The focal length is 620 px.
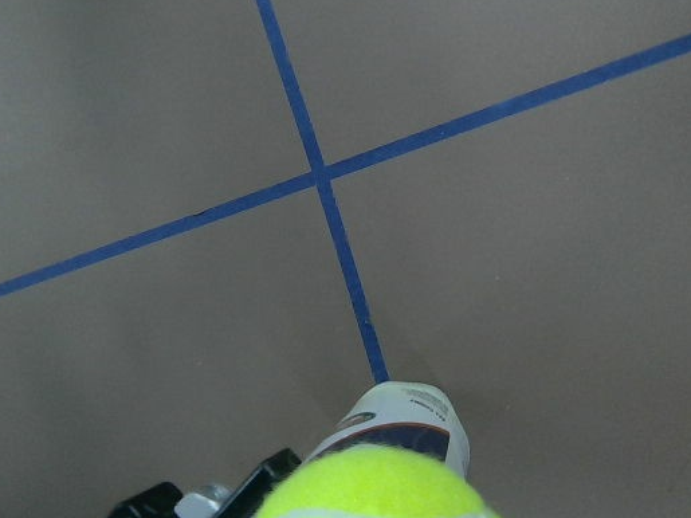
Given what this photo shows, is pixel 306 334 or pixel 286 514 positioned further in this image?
pixel 306 334

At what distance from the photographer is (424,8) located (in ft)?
1.303

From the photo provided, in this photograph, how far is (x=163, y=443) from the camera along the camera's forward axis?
1.487 ft

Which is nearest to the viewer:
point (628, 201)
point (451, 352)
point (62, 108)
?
point (628, 201)

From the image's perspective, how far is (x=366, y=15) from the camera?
406 mm

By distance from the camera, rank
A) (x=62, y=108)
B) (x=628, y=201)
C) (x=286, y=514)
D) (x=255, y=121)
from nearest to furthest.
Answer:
1. (x=286, y=514)
2. (x=628, y=201)
3. (x=255, y=121)
4. (x=62, y=108)

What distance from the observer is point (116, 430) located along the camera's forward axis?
463mm

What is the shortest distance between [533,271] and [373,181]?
116 millimetres

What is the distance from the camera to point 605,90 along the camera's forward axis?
1.221 ft

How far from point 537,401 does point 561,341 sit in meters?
0.040

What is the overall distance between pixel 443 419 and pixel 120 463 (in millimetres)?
269

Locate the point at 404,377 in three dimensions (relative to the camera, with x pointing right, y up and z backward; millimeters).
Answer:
(38, -77, -407)

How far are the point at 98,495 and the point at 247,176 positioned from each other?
27.0 centimetres

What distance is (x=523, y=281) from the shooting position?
1.268 feet

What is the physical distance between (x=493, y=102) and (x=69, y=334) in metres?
0.353

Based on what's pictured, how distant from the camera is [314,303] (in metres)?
0.421

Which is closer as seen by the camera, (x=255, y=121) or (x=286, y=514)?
(x=286, y=514)

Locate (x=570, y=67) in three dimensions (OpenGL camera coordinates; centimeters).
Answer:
(13.6, 11.6, -37.7)

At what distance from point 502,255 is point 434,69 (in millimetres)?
127

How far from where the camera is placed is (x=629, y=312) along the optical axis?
372 mm

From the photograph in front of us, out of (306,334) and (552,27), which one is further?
(306,334)

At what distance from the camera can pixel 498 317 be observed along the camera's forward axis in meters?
0.391

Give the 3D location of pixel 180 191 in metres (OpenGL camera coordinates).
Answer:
(-0.120, 0.049, -0.444)
